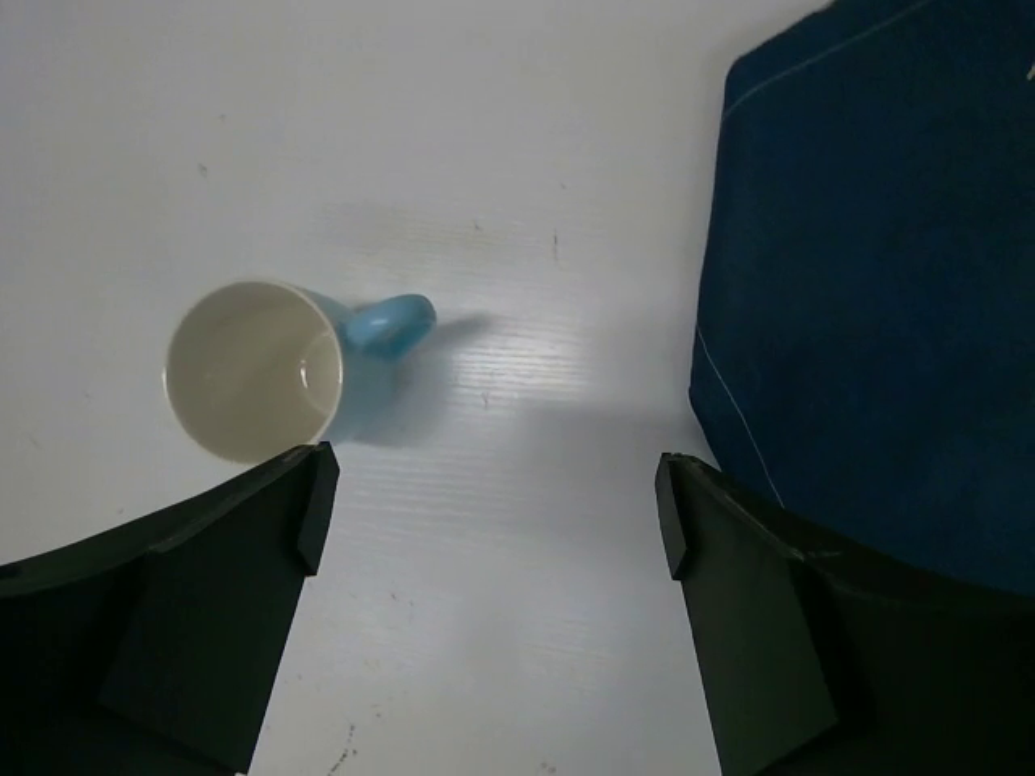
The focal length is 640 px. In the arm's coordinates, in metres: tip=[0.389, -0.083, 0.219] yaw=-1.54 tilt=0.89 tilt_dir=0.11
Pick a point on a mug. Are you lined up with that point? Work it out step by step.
Mug: pixel (275, 367)
Spot straight below the gripper: (546, 425)
Offset right in the picture ≈ -0.146 m
Offset up in the picture ≈ 0.032 m
Picture right, in the arm's axes = (cos(yaw), sin(yaw)) = (cos(-1.54), sin(-1.54)) = (0.031, -1.000)
Picture up, in the arm's axes = (-sin(yaw), cos(yaw)) = (1.000, 0.031)
Move = offset right × picture right + offset up × picture up = -0.146 × (0.031, -1.000) + 0.032 × (1.000, 0.031) = (0.027, 0.147) m
New position = tip + move = (0.389, -0.083) + (0.027, 0.147) = (0.416, 0.064) m
Distance to move = √(0.027² + 0.147²) = 0.149 m
Lined up (within 0.02 m)? 0.149 ≥ 0.02, so no
